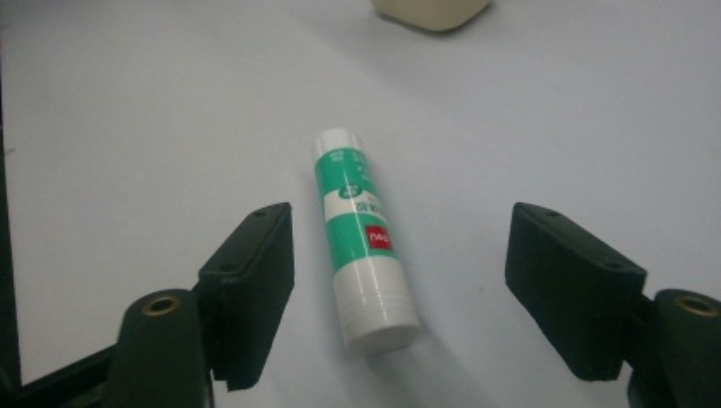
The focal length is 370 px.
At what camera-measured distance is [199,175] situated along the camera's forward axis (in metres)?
0.19

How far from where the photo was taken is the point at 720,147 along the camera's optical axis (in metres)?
0.18

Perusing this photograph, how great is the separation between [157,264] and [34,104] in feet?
0.59

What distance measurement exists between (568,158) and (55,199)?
10.27 inches

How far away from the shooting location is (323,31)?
0.922ft

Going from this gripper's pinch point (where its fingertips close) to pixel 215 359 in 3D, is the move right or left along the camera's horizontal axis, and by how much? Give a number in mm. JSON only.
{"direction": "left", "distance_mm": 36}

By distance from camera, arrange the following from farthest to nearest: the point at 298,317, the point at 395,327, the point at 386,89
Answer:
1. the point at 386,89
2. the point at 298,317
3. the point at 395,327

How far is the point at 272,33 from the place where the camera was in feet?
0.94

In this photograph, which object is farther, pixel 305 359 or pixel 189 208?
pixel 189 208

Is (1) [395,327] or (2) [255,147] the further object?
(2) [255,147]

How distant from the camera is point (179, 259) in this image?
0.529 feet

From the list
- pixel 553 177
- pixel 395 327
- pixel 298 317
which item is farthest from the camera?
pixel 553 177

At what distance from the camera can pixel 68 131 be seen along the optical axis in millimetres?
224

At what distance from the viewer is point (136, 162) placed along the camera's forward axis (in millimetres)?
203

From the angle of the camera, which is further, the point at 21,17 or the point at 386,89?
the point at 21,17

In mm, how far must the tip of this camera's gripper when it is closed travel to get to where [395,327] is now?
33

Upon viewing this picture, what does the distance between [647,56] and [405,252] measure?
211 millimetres

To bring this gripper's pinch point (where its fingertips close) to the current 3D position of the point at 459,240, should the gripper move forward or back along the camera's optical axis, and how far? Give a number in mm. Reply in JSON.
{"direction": "forward", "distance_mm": 45}

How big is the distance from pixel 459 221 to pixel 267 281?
107 millimetres

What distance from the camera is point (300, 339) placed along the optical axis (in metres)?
0.14

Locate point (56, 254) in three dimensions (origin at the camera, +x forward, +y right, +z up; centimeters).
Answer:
(16.7, -13.8, -2.3)

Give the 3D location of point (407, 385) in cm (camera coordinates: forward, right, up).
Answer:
(12.4, 1.6, -6.1)

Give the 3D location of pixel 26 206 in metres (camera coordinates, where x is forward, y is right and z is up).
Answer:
(0.187, -0.170, -0.001)

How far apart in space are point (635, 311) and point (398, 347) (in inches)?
3.10

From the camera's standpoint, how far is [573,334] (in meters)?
0.07

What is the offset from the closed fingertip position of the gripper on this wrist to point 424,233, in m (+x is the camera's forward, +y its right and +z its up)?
(0.048, 0.019, -0.006)

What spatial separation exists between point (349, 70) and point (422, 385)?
0.639 feet
